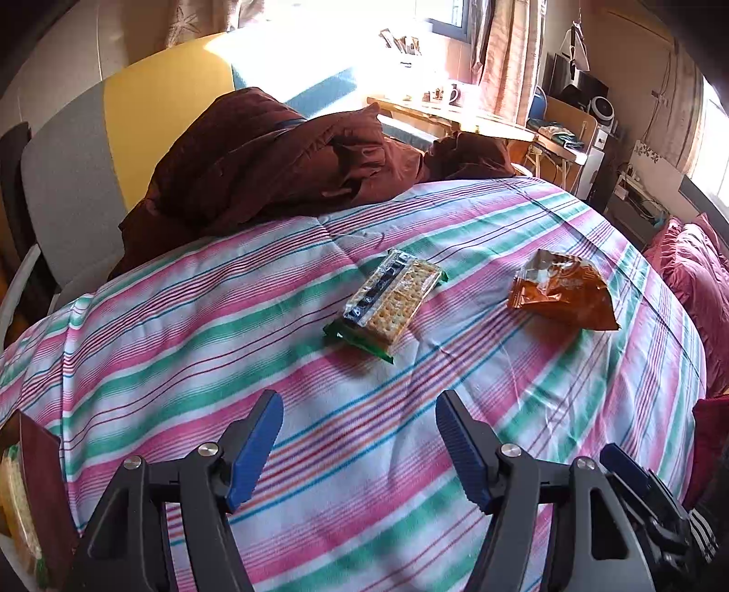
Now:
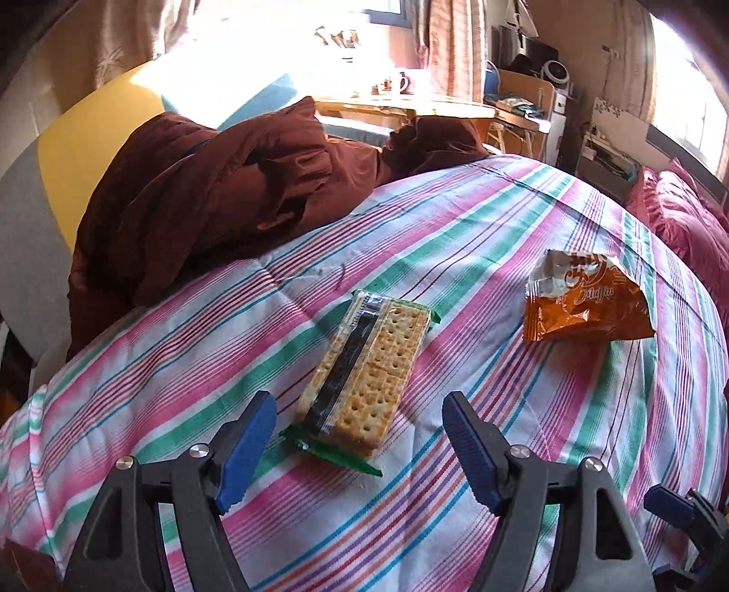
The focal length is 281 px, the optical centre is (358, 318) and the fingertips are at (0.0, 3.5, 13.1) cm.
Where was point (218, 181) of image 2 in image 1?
[305, 153]
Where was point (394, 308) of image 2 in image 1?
[417, 263]
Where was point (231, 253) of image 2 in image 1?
[293, 210]
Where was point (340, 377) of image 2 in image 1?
[374, 296]
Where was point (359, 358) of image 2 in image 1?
[389, 287]
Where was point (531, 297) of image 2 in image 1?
[518, 279]
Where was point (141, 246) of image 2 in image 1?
[232, 187]
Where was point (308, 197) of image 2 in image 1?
[363, 180]
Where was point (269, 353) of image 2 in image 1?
[321, 279]
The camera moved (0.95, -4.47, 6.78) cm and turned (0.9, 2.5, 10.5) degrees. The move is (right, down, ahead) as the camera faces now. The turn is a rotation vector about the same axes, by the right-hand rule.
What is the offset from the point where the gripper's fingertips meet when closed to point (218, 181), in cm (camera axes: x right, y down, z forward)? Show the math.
Match in image 1: (305, 153)
Lens distortion: too large to triangulate
Depth by eye ~ 15.7 cm
Right of the camera ~ -9.6 cm
Down from the camera ~ -9.3 cm
From the fingertips = (right, down, depth) - fingertips = (-9.6, -9.3, 15.7) - (0.0, 3.5, 13.1) = (-9.6, -12.8, 2.6) cm
Between the fingers? no
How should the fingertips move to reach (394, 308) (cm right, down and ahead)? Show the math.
Match in image 1: (417, 263)
Lens distortion: small
With the camera's turn undone = (417, 263) rotated by (-0.9, -2.5, -10.5) degrees = (394, 259)
Shift in y = 259 - 308 = -49 px
Pixels from centre = 259 - 318 = -59 px
Depth = (focal length * move down - pixels from centre * move ahead) / shift = (281 * (-4.47) - (-59) * 6.78) / (-49) = (-1256.07 - (-400.02)) / (-49) = -856.05 / (-49) = 17.5 cm
Right of the camera = (x - centre x) * depth / focal length = (394 - 358) * 17.5 / 281 = 2.2 cm
Down from the camera = (y - centre y) * depth / focal length = (308 - 318) * 17.5 / 281 = -0.6 cm
From the fingertips = (right, down, depth) - fingertips = (2.2, -0.6, 17.5) - (0.0, 3.5, 13.1) = (2.2, -4.1, 4.4) cm
Between the fingers? no
